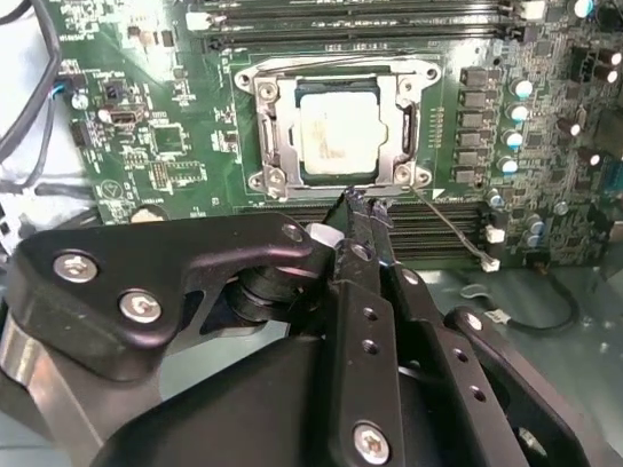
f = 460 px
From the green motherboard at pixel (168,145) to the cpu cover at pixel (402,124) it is 126 millimeters.
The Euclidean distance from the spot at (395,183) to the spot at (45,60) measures 198 millimeters.
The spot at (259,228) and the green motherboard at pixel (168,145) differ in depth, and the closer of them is the spot at (259,228).
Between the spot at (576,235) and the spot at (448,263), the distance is 78 millimeters.
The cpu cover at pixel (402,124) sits 235 millimeters from the camera.
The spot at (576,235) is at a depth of 268 millimeters.
